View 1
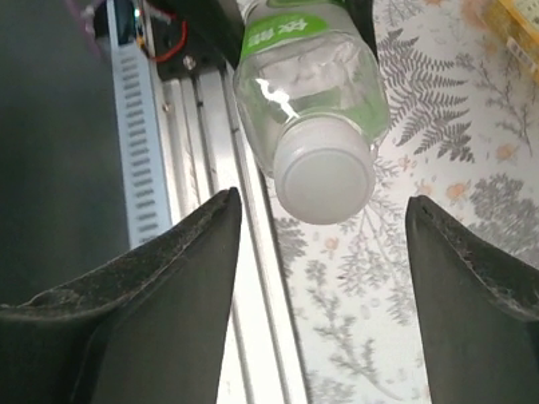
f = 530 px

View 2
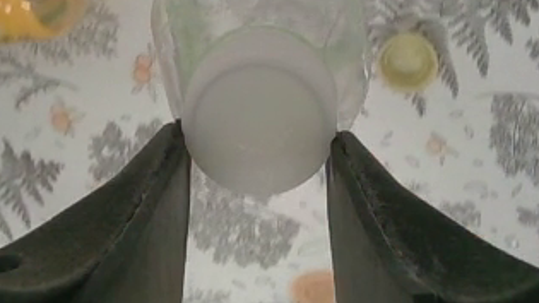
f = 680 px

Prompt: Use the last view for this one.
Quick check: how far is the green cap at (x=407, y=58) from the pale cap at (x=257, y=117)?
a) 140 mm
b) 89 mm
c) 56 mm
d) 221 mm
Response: d

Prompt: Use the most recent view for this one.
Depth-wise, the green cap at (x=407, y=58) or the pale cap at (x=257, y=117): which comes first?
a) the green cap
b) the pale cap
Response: b

